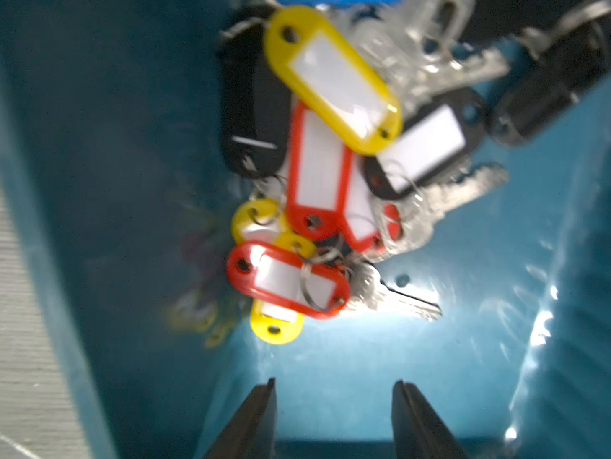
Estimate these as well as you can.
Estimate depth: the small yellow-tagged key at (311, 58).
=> Looks like 8.1 cm.
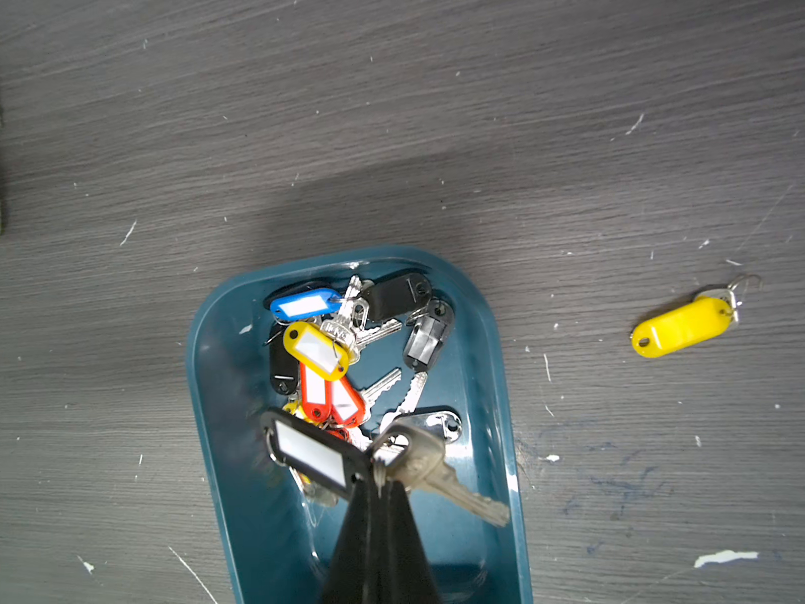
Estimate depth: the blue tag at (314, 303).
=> Looks like 20.7 cm.
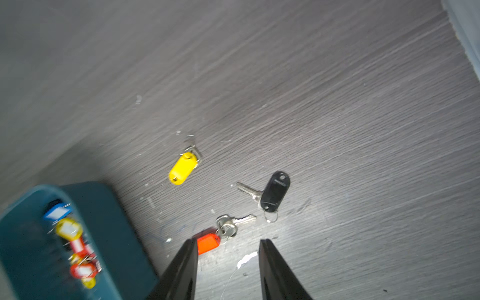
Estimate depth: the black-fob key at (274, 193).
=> Looks like 20.3 cm.
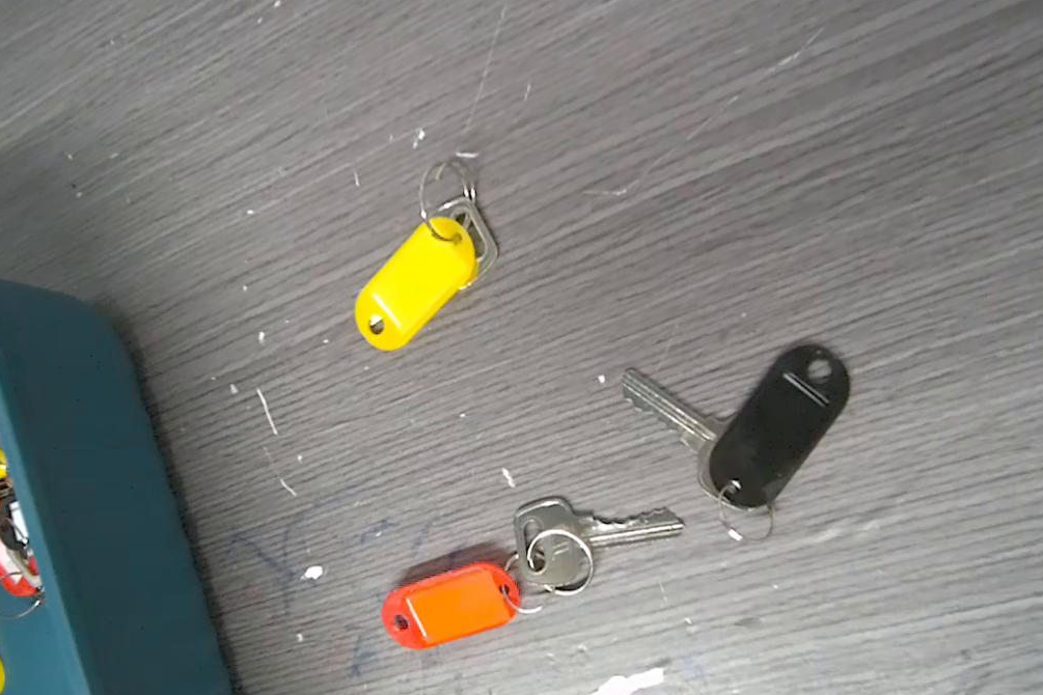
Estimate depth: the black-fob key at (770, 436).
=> Looks like 20.2 cm.
